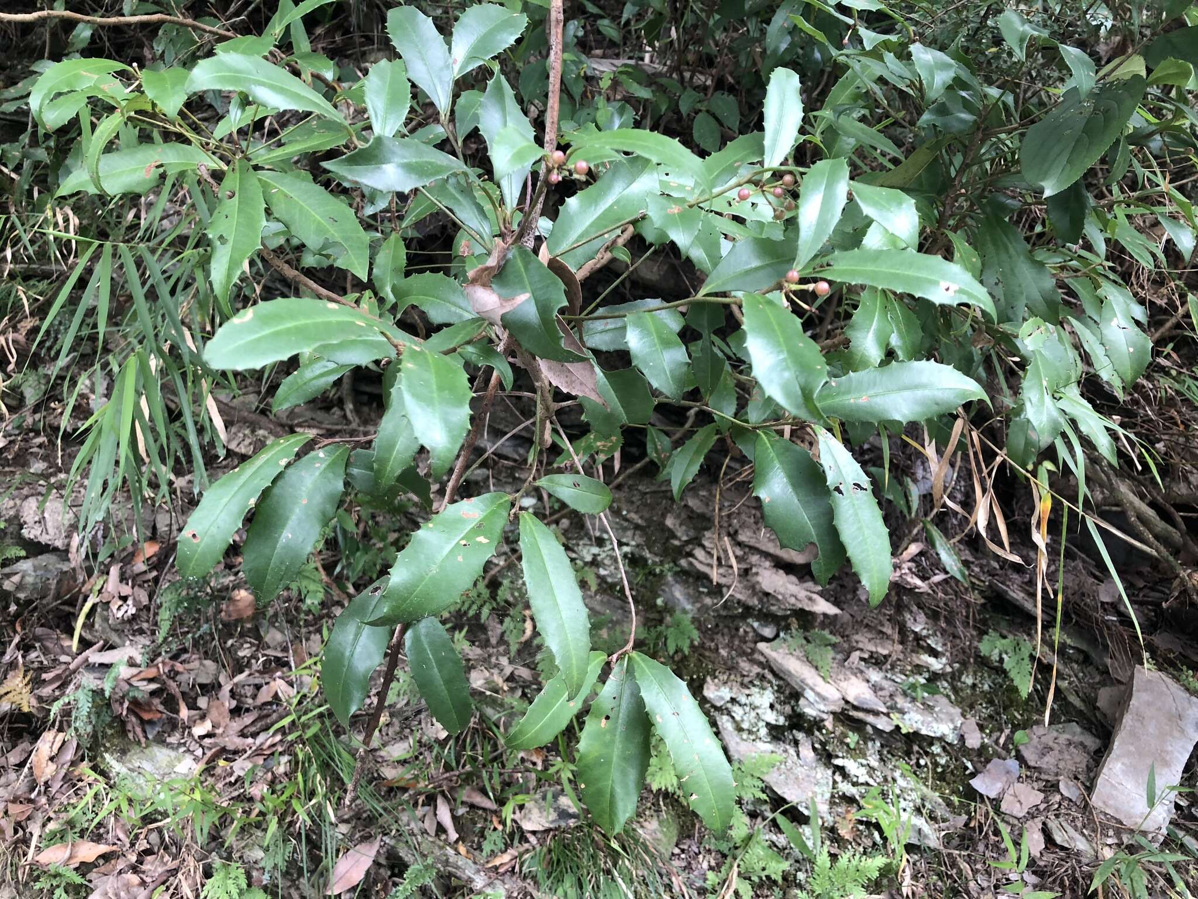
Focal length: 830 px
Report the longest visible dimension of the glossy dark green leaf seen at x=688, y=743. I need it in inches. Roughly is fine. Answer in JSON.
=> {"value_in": 4}
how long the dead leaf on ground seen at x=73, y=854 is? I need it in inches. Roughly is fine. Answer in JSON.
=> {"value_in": 3}
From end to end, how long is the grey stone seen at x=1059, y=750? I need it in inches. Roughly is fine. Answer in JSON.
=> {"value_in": 3}
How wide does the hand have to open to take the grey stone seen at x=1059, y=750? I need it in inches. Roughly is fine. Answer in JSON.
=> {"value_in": 2}
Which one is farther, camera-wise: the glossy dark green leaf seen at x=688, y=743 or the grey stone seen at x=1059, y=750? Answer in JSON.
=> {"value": "grey stone"}
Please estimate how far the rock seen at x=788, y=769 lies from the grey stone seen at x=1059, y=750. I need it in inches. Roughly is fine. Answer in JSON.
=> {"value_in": 10}
